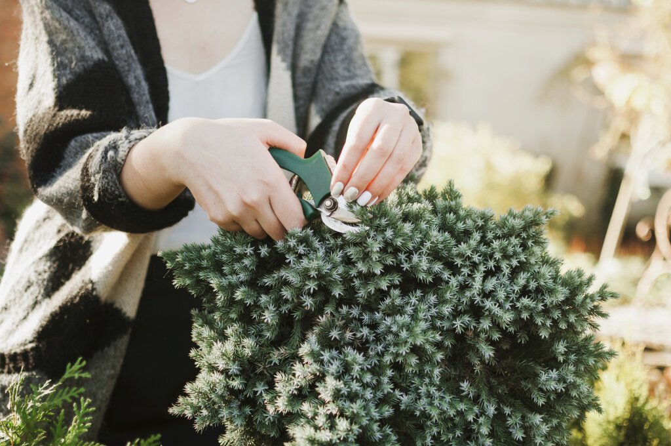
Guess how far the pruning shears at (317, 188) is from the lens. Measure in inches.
The camera is 19.2 inches from the pruning shears at (317, 188).

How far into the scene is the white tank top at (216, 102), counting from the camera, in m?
Roughly 0.681 meters.

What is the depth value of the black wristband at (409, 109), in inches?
Close to 23.4 inches.

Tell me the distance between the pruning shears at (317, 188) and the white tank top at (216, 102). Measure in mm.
~252 millimeters

